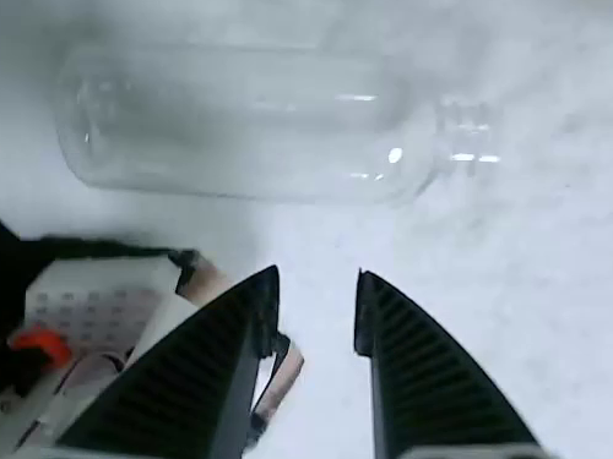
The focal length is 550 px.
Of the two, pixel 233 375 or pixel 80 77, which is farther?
pixel 80 77

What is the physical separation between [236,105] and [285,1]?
36 millimetres

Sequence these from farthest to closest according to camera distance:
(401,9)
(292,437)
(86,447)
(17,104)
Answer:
(292,437) → (17,104) → (401,9) → (86,447)

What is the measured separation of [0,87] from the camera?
18.9cm

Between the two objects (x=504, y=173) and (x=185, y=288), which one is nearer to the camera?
(x=504, y=173)

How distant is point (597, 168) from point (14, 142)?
0.197m

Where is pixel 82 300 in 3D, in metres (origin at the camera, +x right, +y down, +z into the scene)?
(-0.084, 0.027, 0.211)

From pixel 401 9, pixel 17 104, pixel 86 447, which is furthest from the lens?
pixel 17 104

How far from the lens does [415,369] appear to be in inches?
4.01

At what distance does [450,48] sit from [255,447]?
216mm

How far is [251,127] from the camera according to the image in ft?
0.594

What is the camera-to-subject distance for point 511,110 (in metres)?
0.164

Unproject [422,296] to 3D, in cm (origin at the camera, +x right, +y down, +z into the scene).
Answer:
(4.4, 2.6, 20.9)

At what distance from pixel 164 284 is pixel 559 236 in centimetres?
14.2

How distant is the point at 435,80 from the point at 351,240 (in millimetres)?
65

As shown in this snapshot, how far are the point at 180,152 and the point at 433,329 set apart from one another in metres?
0.115

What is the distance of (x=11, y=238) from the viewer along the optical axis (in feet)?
0.751

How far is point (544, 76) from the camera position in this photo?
157mm

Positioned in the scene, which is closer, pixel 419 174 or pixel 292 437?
pixel 419 174

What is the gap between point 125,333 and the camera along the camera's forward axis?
21.3cm

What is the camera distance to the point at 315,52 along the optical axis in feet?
0.539

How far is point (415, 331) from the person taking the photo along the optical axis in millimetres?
114

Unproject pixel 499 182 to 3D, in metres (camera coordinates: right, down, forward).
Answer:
(0.063, -0.015, 0.177)
